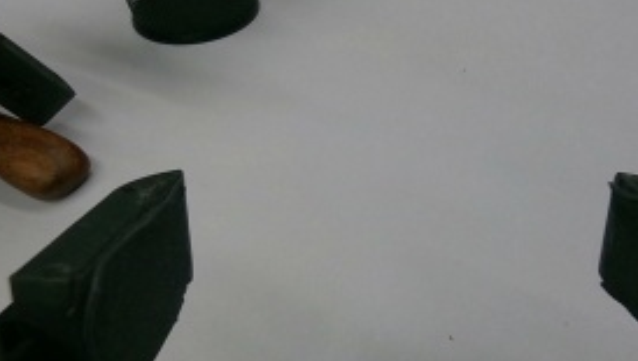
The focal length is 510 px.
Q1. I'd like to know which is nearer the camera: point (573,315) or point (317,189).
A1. point (573,315)

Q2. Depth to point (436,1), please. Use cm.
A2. 33.4

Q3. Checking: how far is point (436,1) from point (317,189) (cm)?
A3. 18.7

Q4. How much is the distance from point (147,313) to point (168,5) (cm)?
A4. 25.9

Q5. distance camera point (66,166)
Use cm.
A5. 22.5

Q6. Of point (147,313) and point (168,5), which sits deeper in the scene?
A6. point (168,5)

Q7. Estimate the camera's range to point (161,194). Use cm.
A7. 8.4

